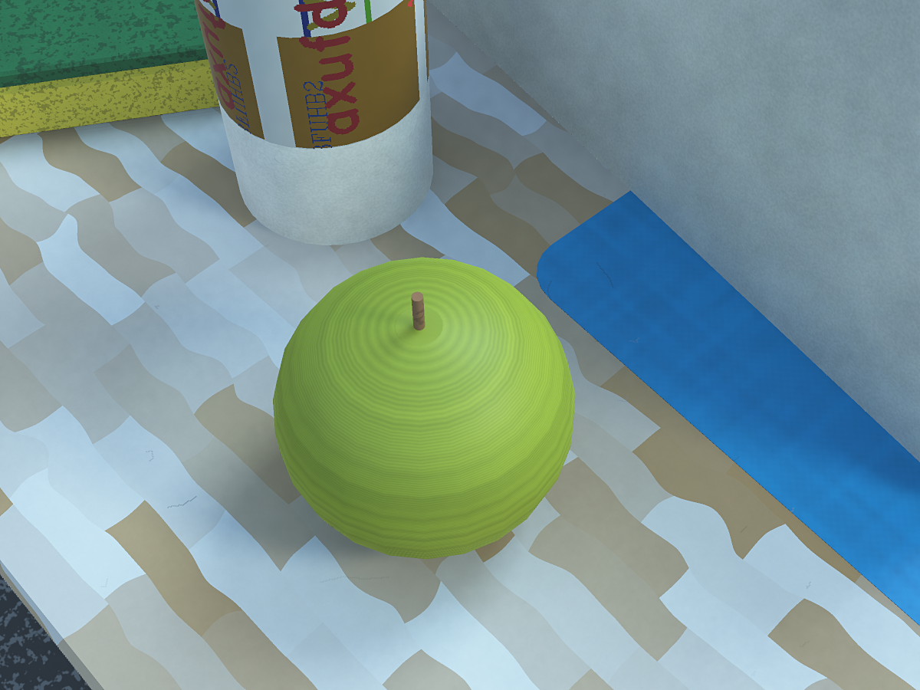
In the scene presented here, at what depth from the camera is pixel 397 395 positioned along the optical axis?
24.8 cm

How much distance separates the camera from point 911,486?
303 mm

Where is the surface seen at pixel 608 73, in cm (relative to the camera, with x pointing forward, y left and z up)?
(34.1, -4.2, 7.7)

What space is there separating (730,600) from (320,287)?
142 mm

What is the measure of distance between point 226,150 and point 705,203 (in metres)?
0.149

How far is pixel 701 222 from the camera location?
33.9 cm

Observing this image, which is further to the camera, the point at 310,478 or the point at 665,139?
the point at 665,139

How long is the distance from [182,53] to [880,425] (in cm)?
22.9

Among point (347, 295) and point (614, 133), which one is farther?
point (614, 133)

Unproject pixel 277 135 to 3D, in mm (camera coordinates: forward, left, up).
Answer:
(317, 48, 56)

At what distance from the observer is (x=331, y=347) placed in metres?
0.257

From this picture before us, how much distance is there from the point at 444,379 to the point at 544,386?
0.024 metres

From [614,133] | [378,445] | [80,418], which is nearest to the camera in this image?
[378,445]

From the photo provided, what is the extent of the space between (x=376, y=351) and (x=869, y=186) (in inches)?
4.68

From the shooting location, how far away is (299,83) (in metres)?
0.300

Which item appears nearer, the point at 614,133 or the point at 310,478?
the point at 310,478

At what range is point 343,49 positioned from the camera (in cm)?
29.3

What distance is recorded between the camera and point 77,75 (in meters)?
0.363

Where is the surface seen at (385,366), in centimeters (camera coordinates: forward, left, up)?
(25.0, 1.6, -0.4)

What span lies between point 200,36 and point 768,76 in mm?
176

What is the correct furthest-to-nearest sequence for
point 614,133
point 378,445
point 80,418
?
point 614,133
point 80,418
point 378,445

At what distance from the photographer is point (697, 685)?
0.275 meters

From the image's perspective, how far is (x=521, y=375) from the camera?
0.255 m
